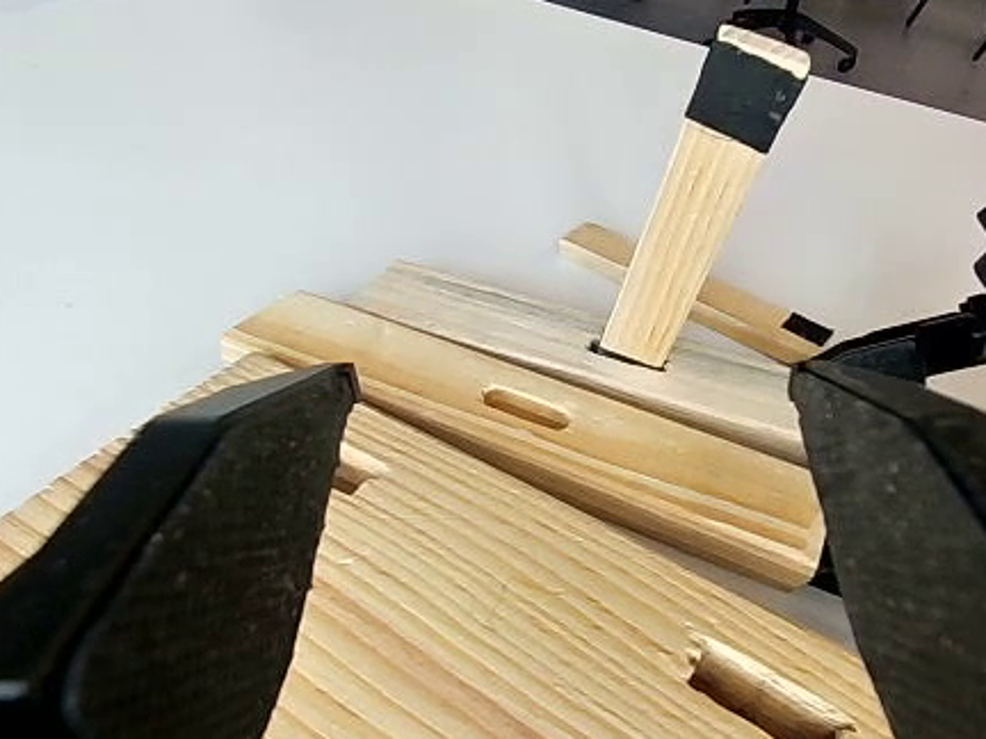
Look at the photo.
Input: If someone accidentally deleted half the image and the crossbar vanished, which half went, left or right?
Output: right
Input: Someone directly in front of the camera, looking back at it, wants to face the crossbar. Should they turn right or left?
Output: left
